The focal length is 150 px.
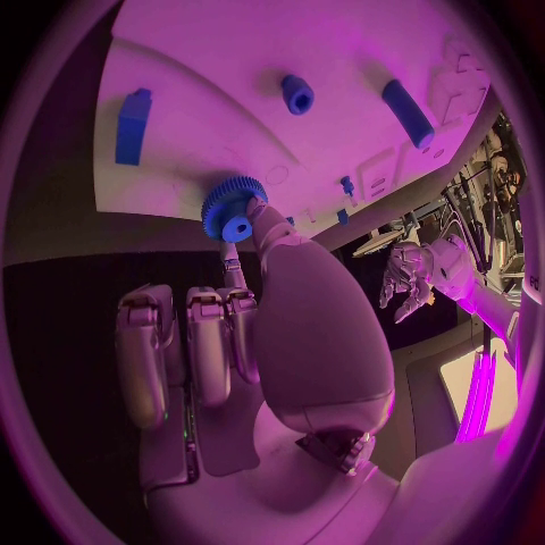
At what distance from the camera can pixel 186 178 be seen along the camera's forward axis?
10.2 cm

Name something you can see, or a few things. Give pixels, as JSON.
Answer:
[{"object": "white board", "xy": [217, 80]}, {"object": "gear", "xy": [232, 207]}]

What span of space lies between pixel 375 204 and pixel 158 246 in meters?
0.43

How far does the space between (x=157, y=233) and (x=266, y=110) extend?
0.17m

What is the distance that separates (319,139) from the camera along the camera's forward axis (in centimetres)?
10.0

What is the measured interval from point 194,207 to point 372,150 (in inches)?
7.77

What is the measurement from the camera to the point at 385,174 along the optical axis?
0.16 meters

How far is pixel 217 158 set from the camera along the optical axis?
97 millimetres

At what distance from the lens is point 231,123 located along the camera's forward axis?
0.249ft

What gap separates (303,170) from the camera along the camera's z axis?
141 millimetres

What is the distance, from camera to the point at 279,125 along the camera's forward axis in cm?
7.8

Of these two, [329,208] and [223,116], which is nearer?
[223,116]

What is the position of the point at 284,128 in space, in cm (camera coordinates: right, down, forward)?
(1.0, -7.4, 8.2)

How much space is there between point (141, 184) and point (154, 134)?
0.04 metres

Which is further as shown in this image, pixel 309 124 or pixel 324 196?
pixel 324 196

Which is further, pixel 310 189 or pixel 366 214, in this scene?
pixel 366 214

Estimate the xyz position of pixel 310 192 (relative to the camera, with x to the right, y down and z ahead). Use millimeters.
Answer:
(54, -82, 182)

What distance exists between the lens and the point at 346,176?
166 millimetres
